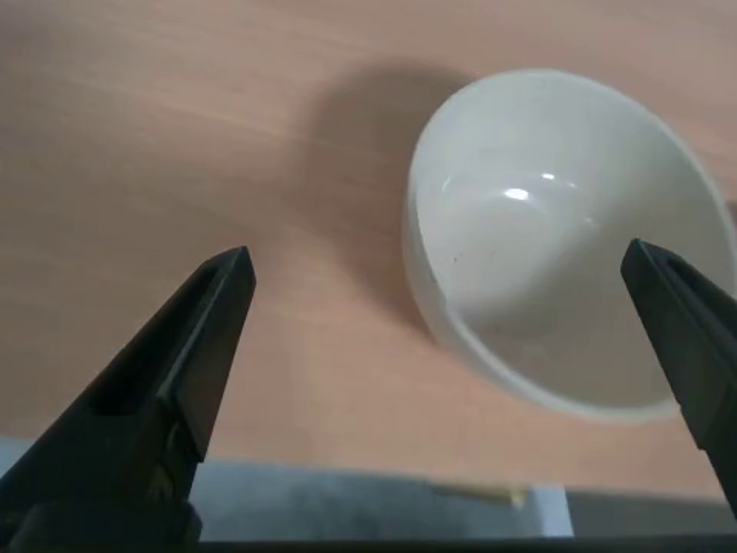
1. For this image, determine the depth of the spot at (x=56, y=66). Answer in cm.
about 18.3 cm
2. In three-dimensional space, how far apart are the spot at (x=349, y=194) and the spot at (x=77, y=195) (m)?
about 0.091 m
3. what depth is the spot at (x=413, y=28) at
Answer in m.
about 0.246 m
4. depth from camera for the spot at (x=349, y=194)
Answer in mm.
about 195 mm
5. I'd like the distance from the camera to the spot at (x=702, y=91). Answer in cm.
about 30.5 cm
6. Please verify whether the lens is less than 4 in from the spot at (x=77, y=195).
no
